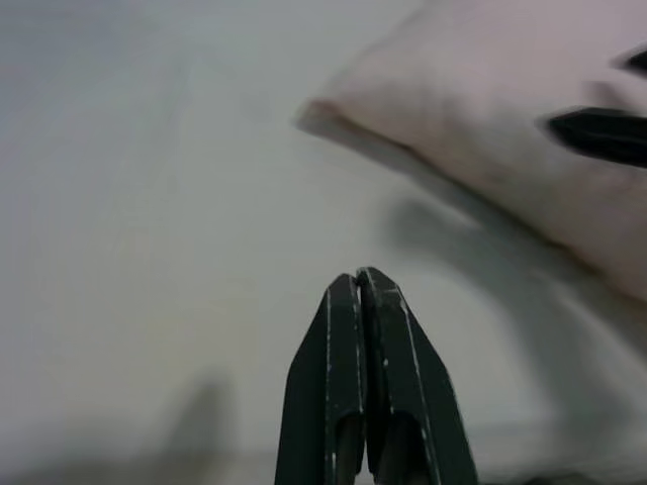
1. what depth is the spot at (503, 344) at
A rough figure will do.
27 centimeters
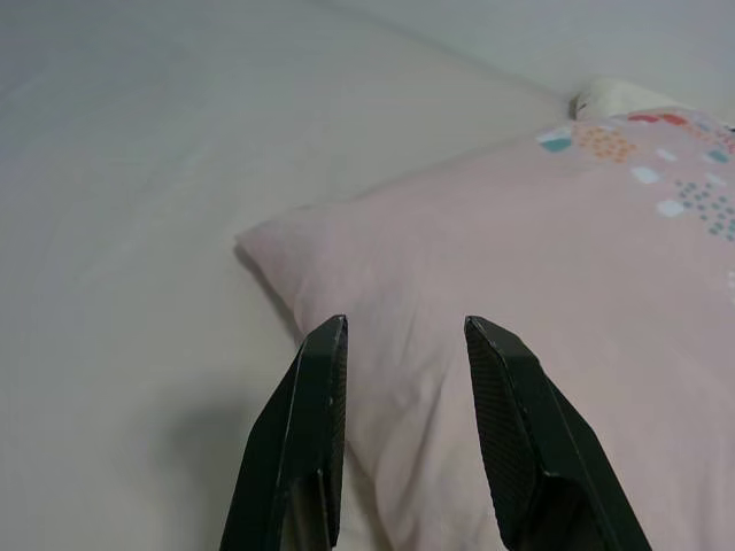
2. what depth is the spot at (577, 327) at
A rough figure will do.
27 centimeters
